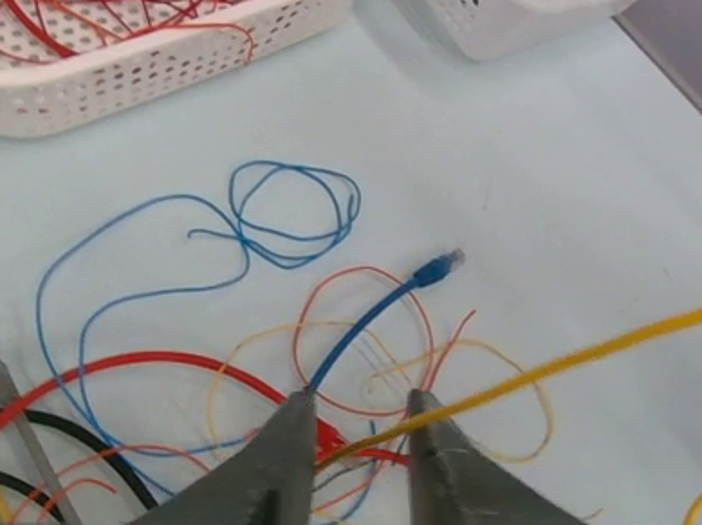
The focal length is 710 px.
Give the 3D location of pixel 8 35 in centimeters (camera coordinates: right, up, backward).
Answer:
(-22.1, 14.6, -47.1)

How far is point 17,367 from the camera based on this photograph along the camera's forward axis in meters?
0.385

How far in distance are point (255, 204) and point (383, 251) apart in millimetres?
91

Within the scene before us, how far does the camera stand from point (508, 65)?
1.947 ft

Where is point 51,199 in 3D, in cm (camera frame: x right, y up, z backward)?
(-18.1, 3.7, -43.4)

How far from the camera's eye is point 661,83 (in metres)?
0.638

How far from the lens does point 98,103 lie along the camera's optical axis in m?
0.440

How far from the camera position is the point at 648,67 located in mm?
643

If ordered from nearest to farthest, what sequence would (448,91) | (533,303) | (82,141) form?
(82,141), (533,303), (448,91)

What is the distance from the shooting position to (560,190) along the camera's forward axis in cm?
54.9

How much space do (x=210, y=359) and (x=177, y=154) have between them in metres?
0.148

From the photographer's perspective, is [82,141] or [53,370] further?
[82,141]

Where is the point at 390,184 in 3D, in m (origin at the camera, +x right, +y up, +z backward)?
(0.029, 0.054, -0.508)

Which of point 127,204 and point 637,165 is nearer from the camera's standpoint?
point 127,204

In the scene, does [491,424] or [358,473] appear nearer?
[358,473]

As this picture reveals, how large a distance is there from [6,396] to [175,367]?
90 millimetres

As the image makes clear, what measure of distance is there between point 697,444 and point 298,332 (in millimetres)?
292

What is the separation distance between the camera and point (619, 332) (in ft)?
1.651

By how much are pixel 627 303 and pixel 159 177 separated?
0.343 m

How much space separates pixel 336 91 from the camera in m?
0.532

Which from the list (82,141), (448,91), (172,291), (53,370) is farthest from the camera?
(448,91)

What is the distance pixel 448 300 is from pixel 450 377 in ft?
0.182

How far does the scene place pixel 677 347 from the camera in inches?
20.23
